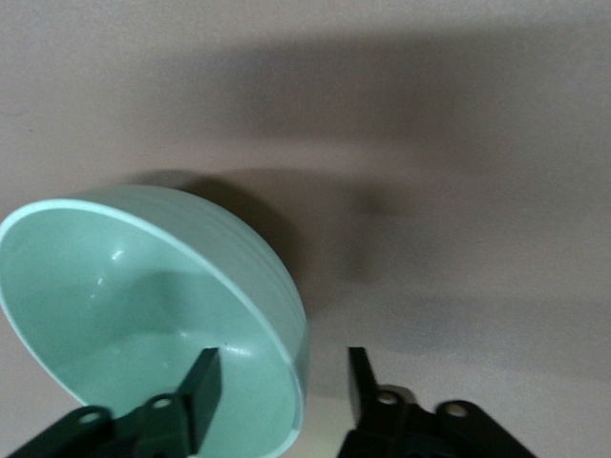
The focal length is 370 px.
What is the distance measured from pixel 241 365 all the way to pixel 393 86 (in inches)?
6.04

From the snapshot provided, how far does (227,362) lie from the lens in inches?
7.81

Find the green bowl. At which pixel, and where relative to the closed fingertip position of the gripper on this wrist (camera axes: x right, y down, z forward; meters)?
(115, 305), offset (-0.090, -0.020, 0.029)

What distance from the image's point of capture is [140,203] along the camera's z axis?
0.120m

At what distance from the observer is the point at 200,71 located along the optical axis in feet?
0.440

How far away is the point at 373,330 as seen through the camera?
16.9 centimetres

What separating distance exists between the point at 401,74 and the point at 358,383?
103 millimetres

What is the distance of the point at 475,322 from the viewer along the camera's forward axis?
0.150 metres

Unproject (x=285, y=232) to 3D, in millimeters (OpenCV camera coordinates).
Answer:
(-9, 1, 159)

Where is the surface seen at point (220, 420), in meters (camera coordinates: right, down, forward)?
(-0.043, 0.093, 0.180)

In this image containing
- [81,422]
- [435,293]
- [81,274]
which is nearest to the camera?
[81,422]

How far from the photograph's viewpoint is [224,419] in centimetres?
18.0

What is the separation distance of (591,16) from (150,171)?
0.162 metres

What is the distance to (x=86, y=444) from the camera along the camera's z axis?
0.321 ft

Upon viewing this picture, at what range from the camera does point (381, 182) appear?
0.440ft

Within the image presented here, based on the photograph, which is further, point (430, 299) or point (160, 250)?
point (160, 250)

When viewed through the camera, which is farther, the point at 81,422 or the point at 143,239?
the point at 143,239

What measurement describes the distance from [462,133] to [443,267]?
52mm
